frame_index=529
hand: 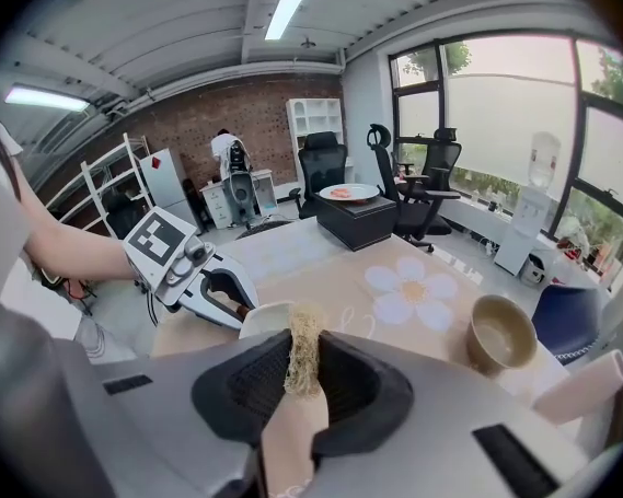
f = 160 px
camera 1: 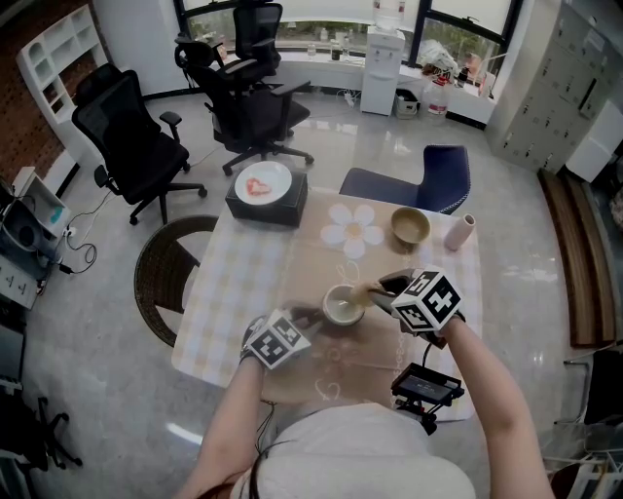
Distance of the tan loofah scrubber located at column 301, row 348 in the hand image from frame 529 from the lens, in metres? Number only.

0.10

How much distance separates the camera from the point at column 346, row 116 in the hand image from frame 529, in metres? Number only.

2.73

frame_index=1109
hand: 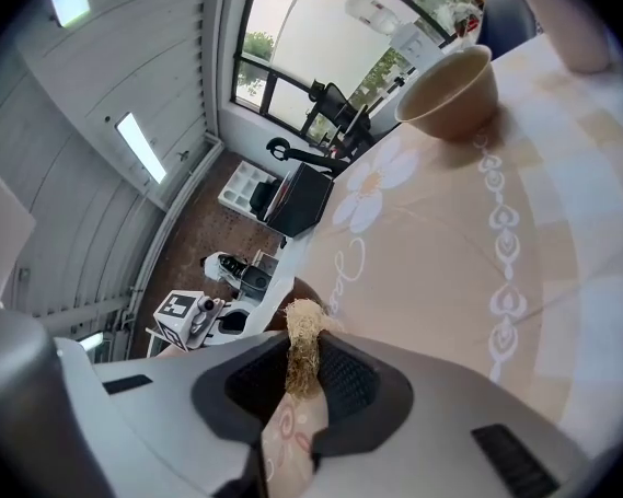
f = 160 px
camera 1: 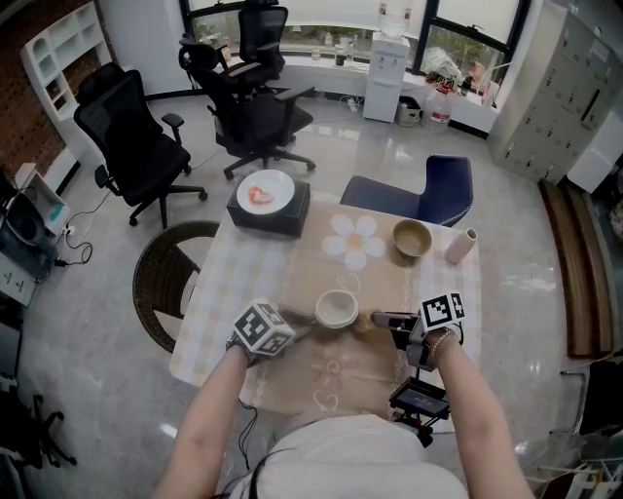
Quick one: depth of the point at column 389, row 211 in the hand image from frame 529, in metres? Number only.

0.36

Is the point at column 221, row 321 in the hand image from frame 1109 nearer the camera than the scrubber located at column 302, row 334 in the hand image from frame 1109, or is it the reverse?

scrubber located at column 302, row 334 in the hand image from frame 1109

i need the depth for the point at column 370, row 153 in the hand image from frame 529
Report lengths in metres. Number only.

2.65

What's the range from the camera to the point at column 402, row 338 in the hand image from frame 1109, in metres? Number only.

0.10

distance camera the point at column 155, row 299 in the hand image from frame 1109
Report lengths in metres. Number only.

2.31

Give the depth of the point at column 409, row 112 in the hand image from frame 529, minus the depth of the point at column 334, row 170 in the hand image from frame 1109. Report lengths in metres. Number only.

0.77

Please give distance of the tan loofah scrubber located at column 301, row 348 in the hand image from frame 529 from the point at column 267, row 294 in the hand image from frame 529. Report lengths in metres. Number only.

0.22

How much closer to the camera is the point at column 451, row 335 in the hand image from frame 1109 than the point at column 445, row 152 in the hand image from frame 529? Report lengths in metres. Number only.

1.37

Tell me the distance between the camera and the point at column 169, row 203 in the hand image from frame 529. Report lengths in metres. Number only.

2.04

